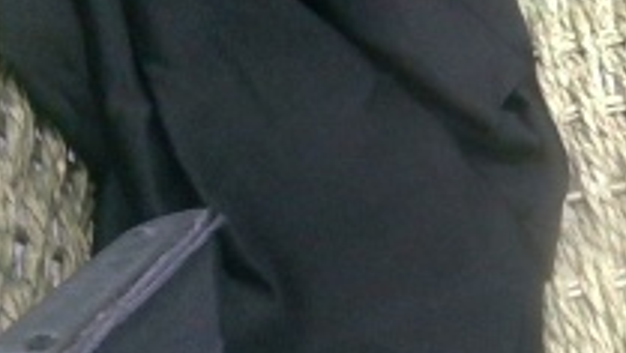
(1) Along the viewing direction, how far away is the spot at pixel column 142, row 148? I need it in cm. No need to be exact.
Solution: 14 centimetres.
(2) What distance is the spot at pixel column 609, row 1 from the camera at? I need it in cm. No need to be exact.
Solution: 18 centimetres.
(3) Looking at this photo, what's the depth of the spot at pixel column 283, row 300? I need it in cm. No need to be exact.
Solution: 15 centimetres.
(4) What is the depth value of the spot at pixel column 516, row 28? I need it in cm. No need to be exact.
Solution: 18 centimetres.
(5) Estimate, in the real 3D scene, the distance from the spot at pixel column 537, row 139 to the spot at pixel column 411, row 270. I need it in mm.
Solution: 48 millimetres.
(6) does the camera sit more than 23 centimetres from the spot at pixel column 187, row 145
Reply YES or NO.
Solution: NO.
